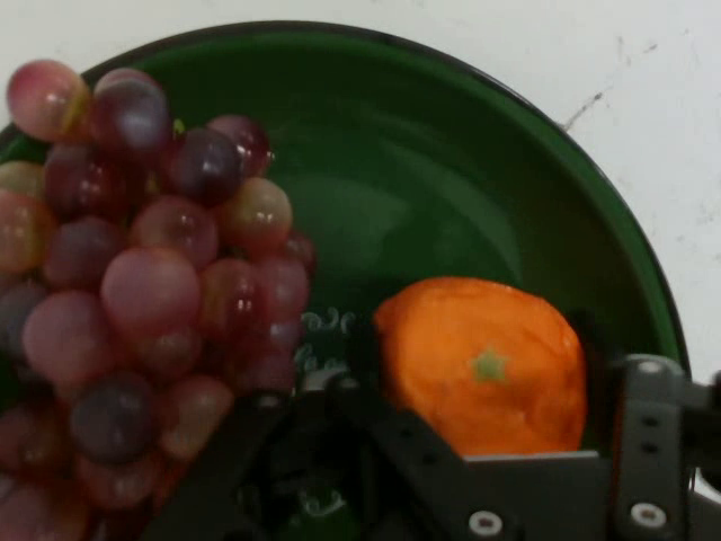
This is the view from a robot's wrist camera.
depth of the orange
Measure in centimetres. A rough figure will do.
Approximately 16 centimetres.
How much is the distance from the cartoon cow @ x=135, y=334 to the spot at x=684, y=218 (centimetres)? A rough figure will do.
Not visible.
